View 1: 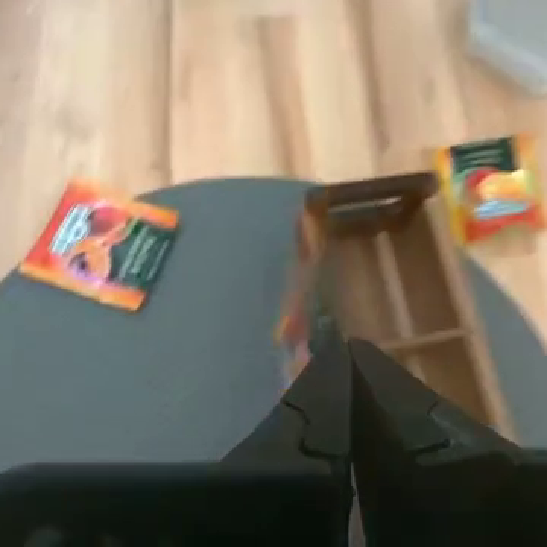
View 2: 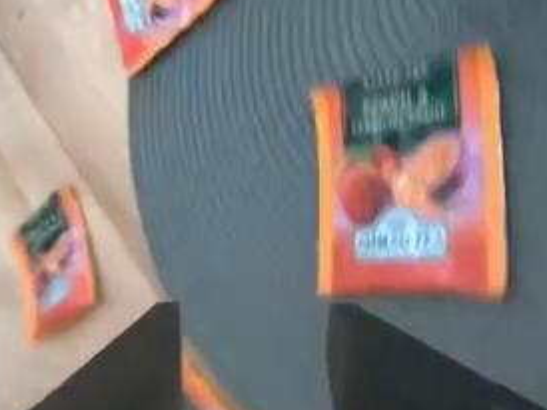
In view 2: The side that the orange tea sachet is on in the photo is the right.
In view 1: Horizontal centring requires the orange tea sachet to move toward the right.
